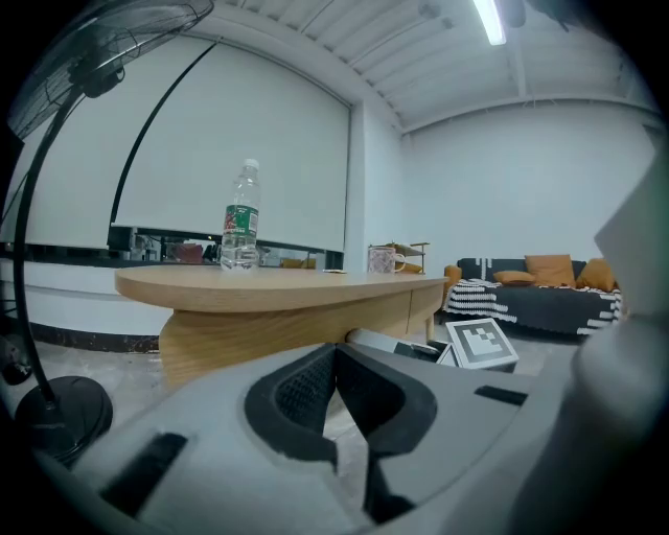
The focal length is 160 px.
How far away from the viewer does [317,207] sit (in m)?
1.311

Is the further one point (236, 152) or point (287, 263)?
point (287, 263)

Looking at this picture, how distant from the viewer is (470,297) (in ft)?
3.344

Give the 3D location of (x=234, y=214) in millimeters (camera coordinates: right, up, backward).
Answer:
(-177, 93, -244)

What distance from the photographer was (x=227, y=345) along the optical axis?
0.336 feet

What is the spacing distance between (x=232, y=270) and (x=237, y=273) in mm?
45

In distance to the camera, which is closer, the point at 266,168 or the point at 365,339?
the point at 365,339

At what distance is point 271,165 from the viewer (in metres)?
1.008

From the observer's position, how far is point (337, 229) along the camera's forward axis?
58.23 inches

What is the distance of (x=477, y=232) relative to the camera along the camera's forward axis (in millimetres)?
1489

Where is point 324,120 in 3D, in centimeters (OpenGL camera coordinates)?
(-11.0, 154.7, -130.4)

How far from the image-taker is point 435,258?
184.0cm

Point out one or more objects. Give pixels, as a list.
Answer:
- sofa (541, 292)

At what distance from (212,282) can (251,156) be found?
1.234m

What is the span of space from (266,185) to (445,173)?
7.290 feet

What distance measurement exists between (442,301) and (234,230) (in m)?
1.520

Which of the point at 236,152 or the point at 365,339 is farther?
the point at 236,152

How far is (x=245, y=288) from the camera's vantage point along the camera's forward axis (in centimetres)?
9.0
